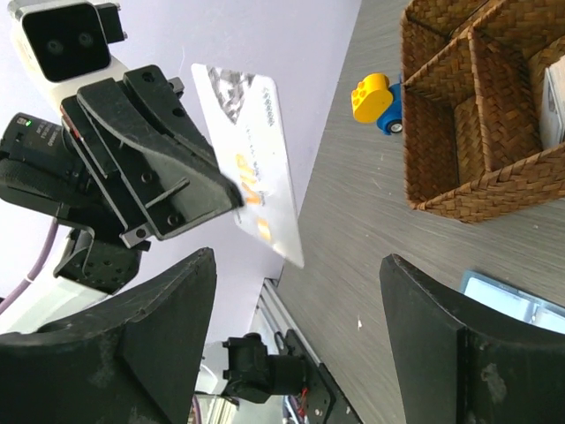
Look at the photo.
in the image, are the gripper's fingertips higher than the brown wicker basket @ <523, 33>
no

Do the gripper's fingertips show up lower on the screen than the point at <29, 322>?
no

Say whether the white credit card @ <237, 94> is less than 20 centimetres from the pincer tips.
yes

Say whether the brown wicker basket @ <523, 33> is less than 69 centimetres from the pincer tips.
yes

